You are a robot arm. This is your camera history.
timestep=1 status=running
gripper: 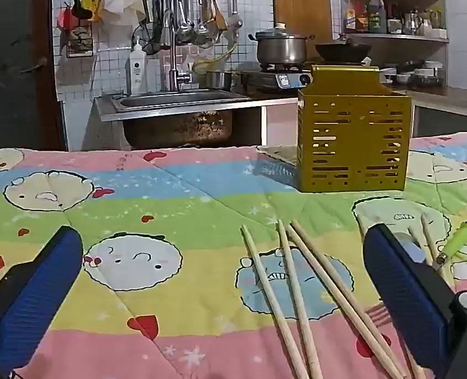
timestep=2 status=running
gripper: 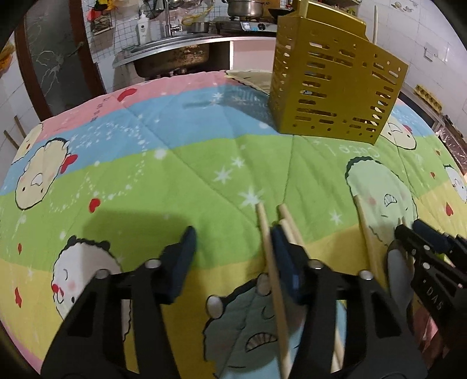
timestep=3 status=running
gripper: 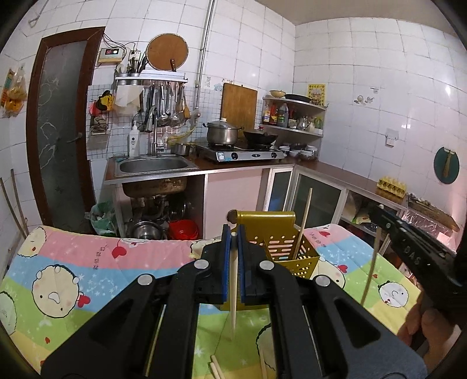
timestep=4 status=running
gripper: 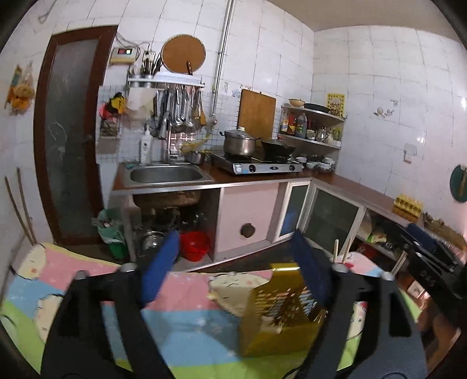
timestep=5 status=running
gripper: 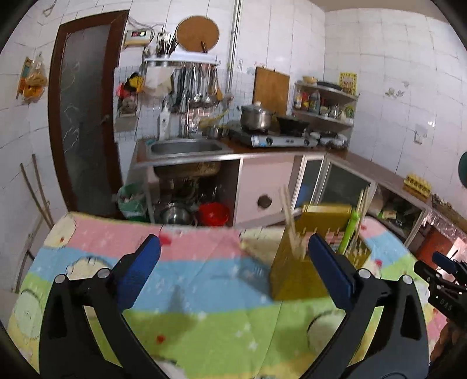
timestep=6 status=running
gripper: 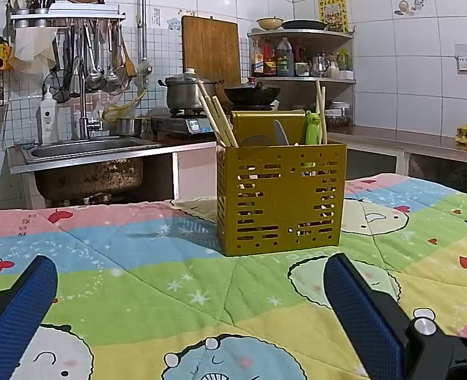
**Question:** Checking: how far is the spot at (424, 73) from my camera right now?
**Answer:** About 170.5cm

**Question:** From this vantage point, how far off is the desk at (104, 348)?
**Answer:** About 21.4cm

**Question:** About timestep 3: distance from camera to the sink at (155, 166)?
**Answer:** About 106.3cm

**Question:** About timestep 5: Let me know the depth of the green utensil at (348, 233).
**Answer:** About 27.5cm

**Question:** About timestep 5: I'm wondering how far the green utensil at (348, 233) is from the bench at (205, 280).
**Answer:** About 28.3cm

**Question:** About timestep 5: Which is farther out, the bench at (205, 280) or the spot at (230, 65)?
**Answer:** The spot at (230, 65)

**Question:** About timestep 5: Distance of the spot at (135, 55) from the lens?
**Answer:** About 94.0cm

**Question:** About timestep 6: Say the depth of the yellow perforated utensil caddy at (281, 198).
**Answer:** About 37.6cm

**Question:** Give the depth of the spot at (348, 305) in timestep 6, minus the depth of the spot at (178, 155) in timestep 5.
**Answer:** -83.8cm

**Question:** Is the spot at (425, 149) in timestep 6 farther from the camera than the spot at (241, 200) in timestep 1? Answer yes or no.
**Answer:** Yes

